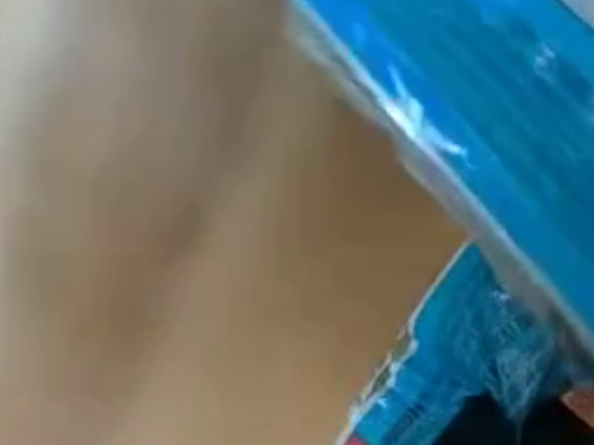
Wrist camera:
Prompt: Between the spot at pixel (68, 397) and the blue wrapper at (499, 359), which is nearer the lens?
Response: The blue wrapper at (499, 359).

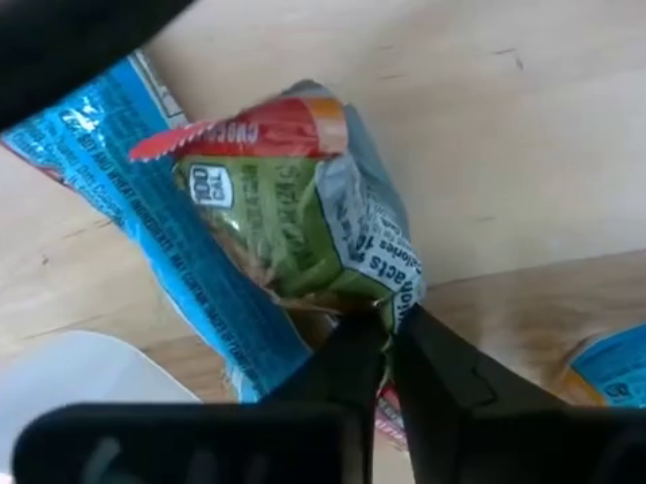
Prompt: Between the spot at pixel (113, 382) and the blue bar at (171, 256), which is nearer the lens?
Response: The blue bar at (171, 256).

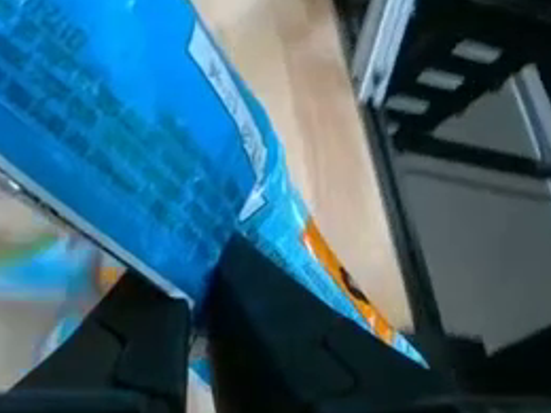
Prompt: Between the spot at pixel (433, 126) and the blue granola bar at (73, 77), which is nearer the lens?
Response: The blue granola bar at (73, 77).

